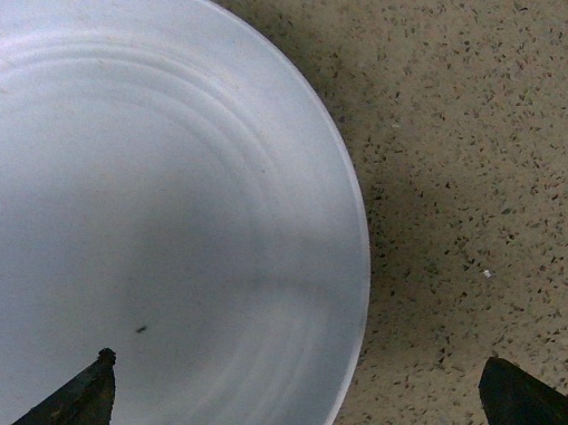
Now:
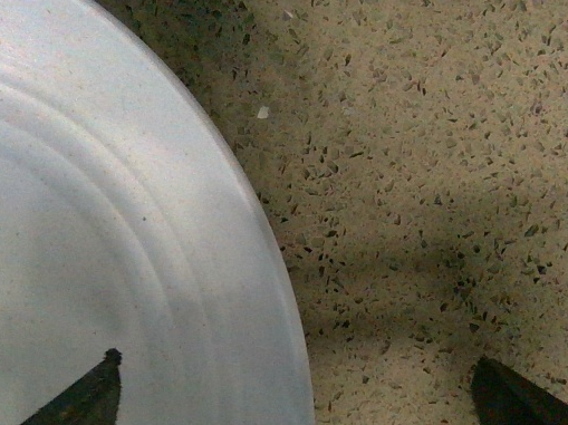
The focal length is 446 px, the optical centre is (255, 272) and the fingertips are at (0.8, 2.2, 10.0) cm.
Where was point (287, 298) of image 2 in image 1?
[364, 233]
